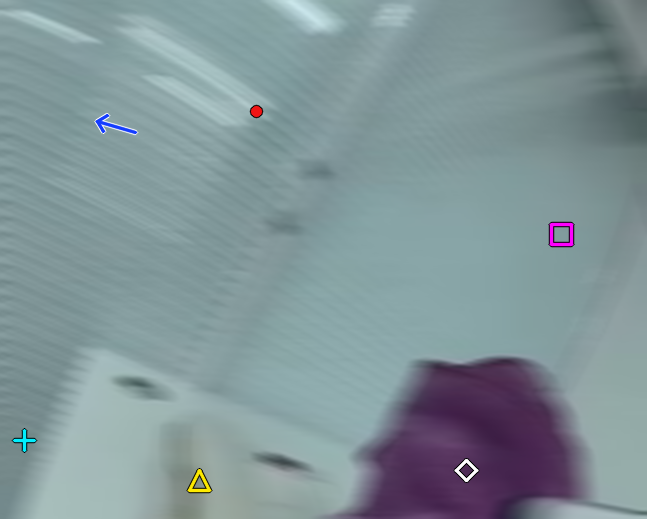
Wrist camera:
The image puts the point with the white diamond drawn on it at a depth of 12 centimeters.
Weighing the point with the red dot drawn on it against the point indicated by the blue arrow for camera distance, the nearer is the point indicated by the blue arrow.
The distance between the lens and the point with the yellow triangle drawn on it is 16 centimeters.
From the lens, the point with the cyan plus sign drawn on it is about 43 centimeters away.
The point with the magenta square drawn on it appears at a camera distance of 102 centimeters.
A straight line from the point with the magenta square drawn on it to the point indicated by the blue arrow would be 116 centimeters long.
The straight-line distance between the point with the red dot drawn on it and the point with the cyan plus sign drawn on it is 70 centimeters.
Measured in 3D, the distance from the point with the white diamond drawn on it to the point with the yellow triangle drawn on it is 14 centimeters.
